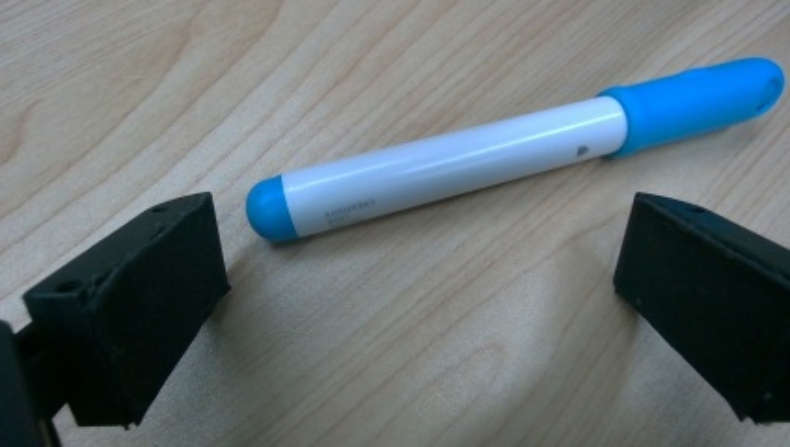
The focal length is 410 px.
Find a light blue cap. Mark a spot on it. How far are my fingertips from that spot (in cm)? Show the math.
Where the fingertips would meet: pixel (413, 206), depth ≈ 10.8 cm
Light blue cap: pixel (686, 105), depth ≈ 9.7 cm
Forward = object depth - fingertip depth = 9.7 - 10.8 = -1.1 cm
Right of the fingertips ≈ 6.5 cm
Down from the fingertips ≈ -2.4 cm
Total distance = √(forward² + right² + down²) = √((-1.1)² + 6.5² + (-2.4)²) = 7.0 cm
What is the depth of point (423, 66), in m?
0.120
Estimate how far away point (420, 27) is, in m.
0.125
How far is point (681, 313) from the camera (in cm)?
7.0
